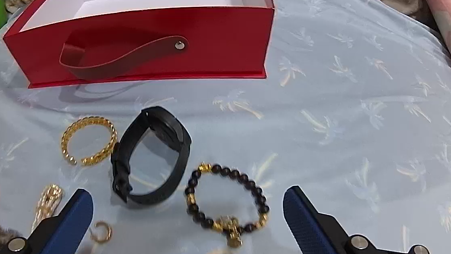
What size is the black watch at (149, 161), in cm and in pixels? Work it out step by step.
True size ≈ 7.6 cm
Endpoints: (122, 199), (178, 121)
Size in pixels = sqrt((178 - 122)^2 + (199 - 121)^2) = 96 px
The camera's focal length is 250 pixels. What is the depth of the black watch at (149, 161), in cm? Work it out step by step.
Distance = focal length * true size / size in pixels = 250 * 7.6 / 96 = 19.8 cm
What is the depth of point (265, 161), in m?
0.210
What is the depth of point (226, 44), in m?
0.251
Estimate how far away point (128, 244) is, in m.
0.169
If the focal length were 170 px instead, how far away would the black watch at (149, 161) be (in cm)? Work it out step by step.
Distance = focal length * true size / size in pixels = 170 * 7.6 / 96 = 13.5 cm
